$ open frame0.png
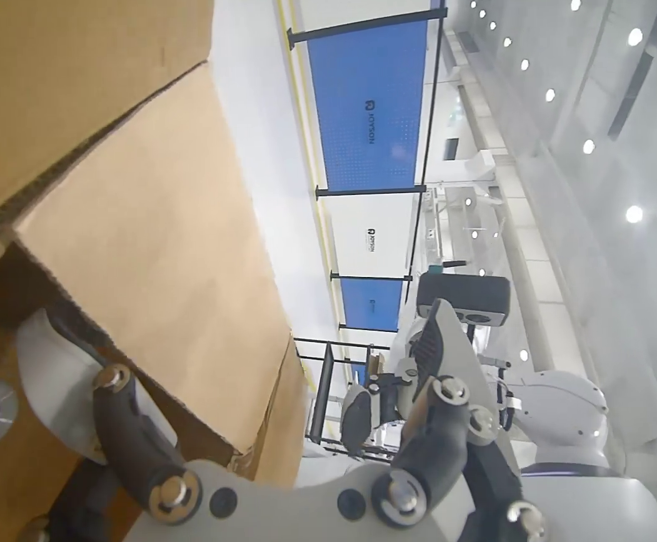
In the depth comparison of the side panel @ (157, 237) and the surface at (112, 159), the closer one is the surface at (112, 159).
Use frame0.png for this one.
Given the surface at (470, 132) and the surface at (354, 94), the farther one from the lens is the surface at (470, 132).
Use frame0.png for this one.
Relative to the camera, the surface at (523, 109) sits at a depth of 627 cm.
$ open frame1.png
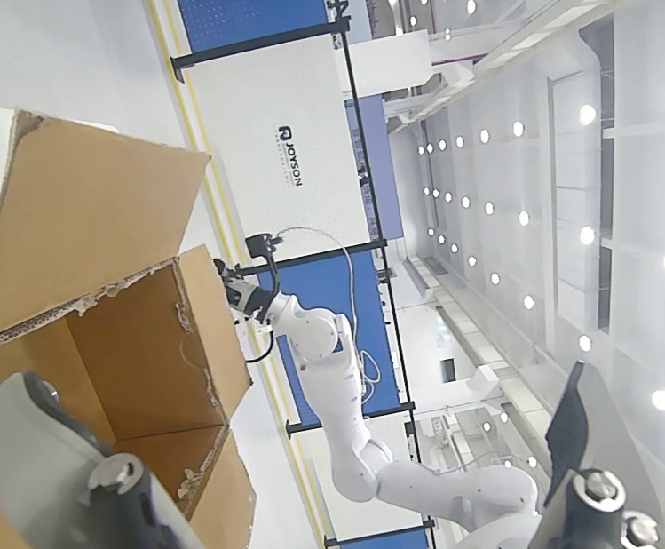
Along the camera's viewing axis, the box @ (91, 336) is 54 cm out.
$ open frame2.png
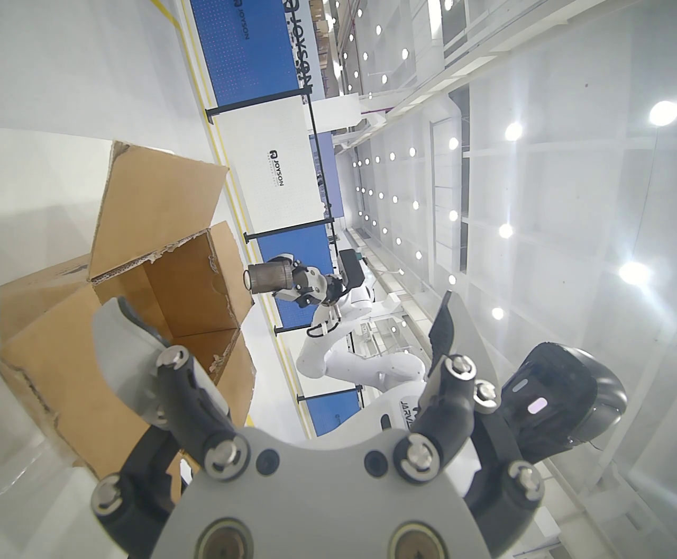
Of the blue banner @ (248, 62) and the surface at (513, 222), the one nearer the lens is the blue banner @ (248, 62).
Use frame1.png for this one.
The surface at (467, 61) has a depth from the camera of 793 cm.
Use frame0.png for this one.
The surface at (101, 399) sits 7 cm from the camera.
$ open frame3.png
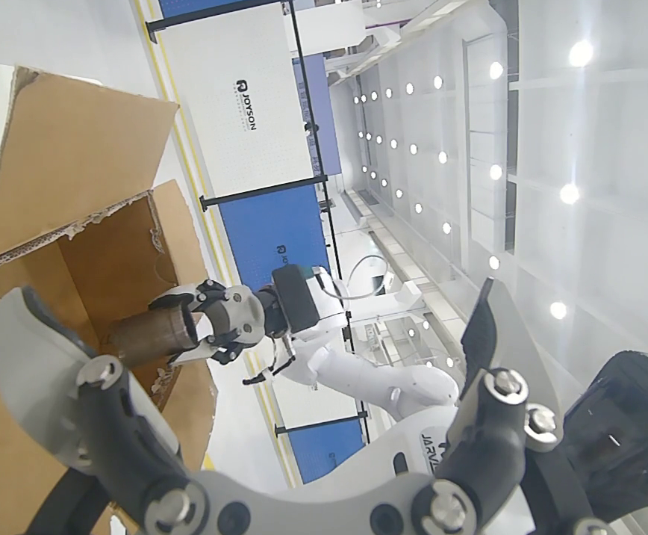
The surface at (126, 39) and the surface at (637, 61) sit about 548 cm from each other.
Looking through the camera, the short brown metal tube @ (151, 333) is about 36 cm away.
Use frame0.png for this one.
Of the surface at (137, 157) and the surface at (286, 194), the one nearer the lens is the surface at (137, 157).
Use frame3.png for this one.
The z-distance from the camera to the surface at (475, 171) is 705 cm.
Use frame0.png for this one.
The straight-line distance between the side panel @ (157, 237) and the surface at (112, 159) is 3 cm.
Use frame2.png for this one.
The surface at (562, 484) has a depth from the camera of 450 cm.
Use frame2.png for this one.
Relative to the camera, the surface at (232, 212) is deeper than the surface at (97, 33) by 183 cm.
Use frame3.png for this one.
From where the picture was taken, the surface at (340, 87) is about 859 cm away.
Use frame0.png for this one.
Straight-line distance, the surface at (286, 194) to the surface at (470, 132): 519 cm.
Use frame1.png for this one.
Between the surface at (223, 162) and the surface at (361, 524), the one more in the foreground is the surface at (223, 162).
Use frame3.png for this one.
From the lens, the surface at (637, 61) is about 412 cm away.
